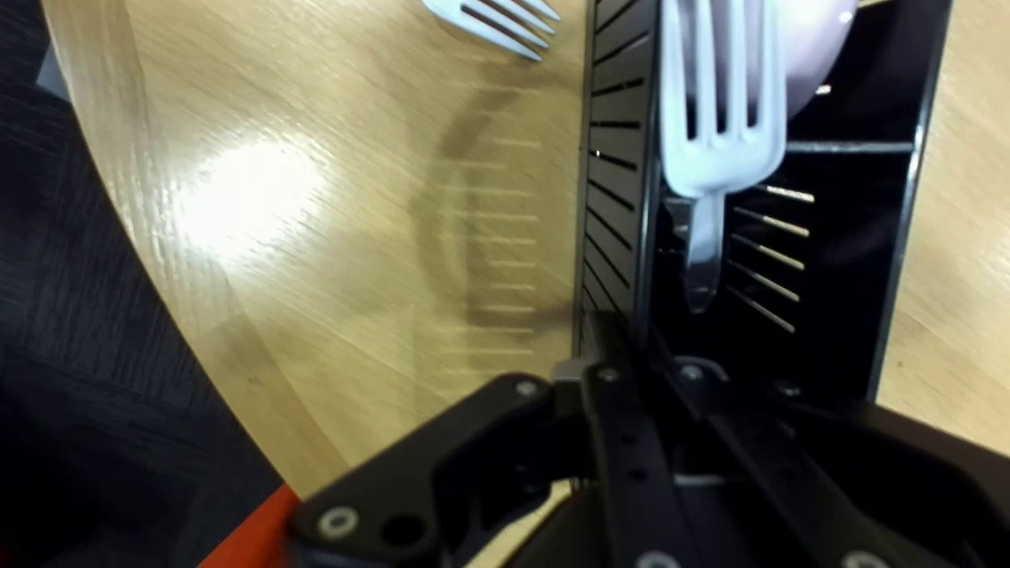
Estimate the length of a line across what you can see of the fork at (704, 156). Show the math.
True size ~ 3.2 cm
Endpoints: (661, 156), (783, 156)
Size in the image = 783 - 661 = 122 px
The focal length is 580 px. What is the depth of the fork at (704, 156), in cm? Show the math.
Depth = focal length * true size / size in the image = 580 * 3.2 / 122 = 15.2 cm
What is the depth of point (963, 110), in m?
0.236
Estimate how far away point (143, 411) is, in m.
0.845
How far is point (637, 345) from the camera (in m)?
0.148
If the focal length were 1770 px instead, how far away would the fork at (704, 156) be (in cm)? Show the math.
Depth = focal length * true size / size in the image = 1770 * 3.2 / 122 = 46.4 cm
